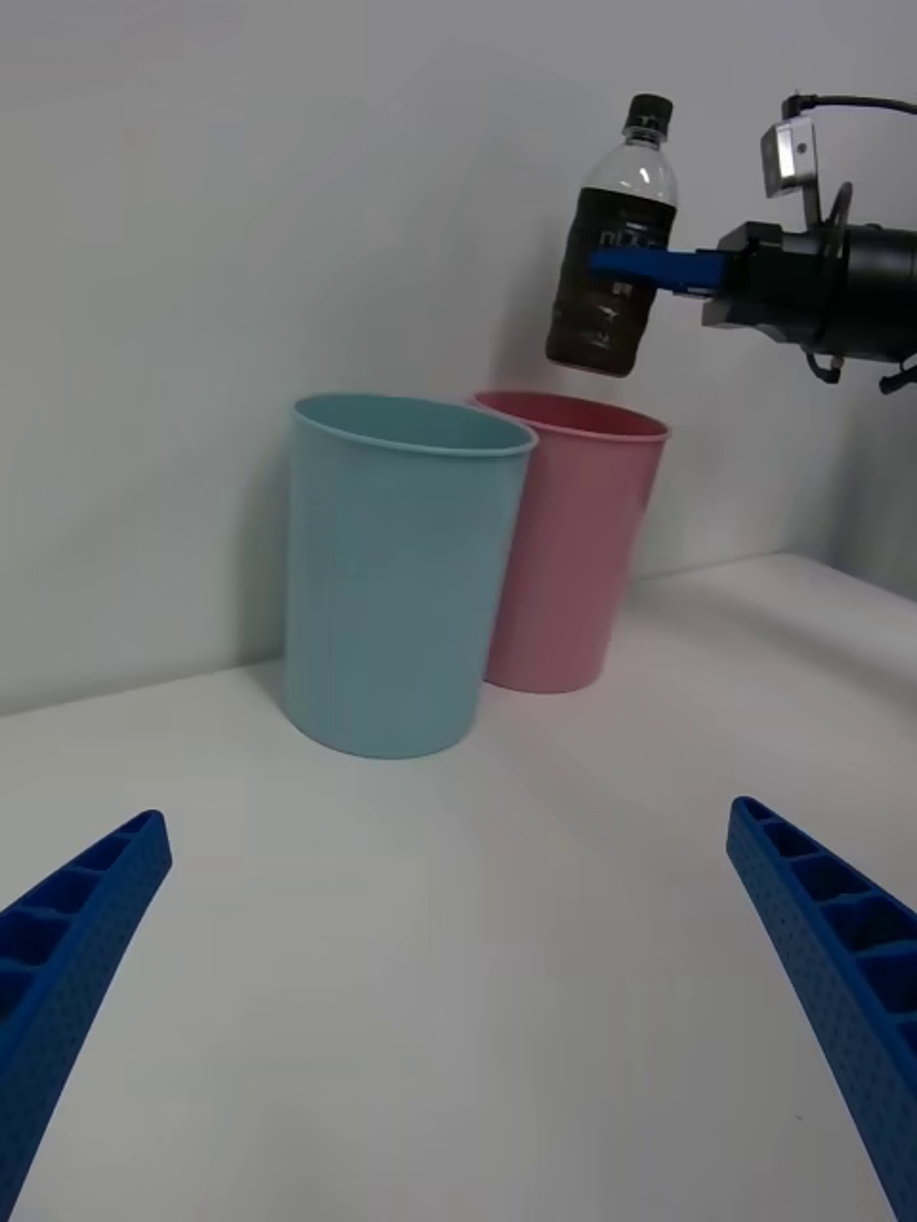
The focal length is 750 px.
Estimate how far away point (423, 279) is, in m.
0.56
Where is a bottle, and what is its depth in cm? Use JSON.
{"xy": [635, 193], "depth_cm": 48.4}
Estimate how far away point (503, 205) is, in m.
0.58
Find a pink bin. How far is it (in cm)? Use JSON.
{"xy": [587, 489], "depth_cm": 52.7}
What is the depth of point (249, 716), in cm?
51.7
